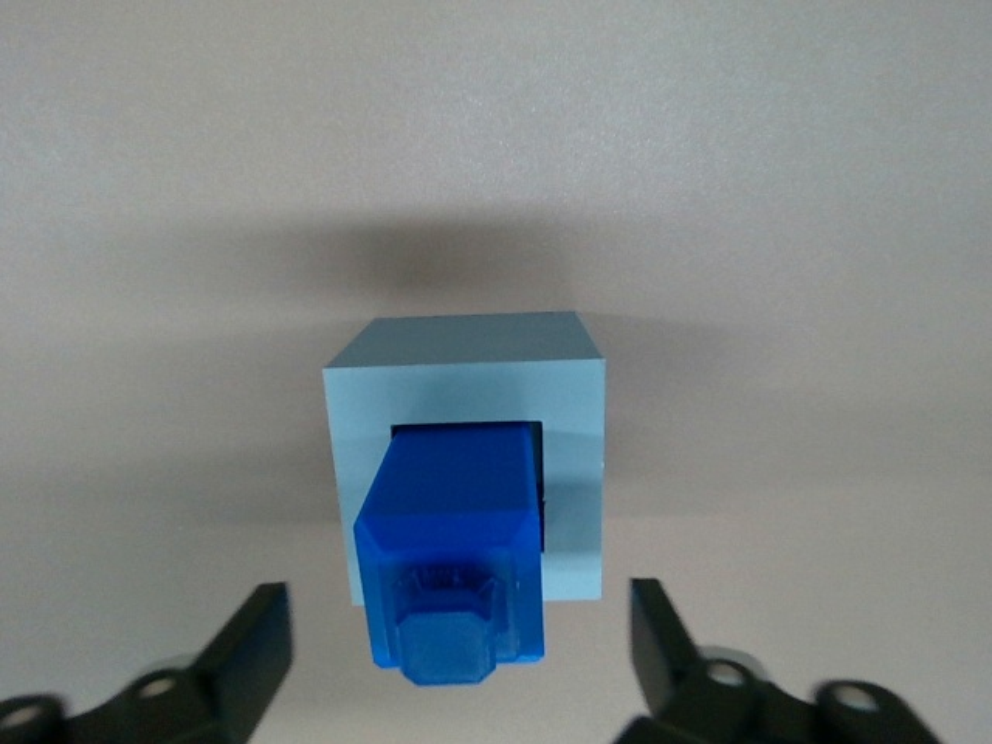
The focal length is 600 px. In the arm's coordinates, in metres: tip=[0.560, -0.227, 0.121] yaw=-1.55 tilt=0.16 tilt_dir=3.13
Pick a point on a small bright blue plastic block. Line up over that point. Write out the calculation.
Small bright blue plastic block: at (451, 543)
Spot straight below the gripper: (465, 578)
Offset right in the picture ≈ -0.002 m
Offset up in the picture ≈ 0.018 m
Picture right, in the arm's axes = (cos(yaw), sin(yaw)) = (cos(-1.55), sin(-1.55)) = (0.021, -1.000)
Picture up, in the arm's axes = (-sin(yaw), cos(yaw)) = (1.000, 0.021)
Move = offset right × picture right + offset up × picture up = -0.002 × (0.021, -1.000) + 0.018 × (1.000, 0.021) = (0.018, 0.002) m
Target = tip + move = (0.560, -0.227) + (0.018, 0.002) = (0.578, -0.225) m
Length of the move = √(0.018² + 0.002²) = 0.018 m
Already lined up (within 0.02 m)? 0.018 < 0.02, so yes
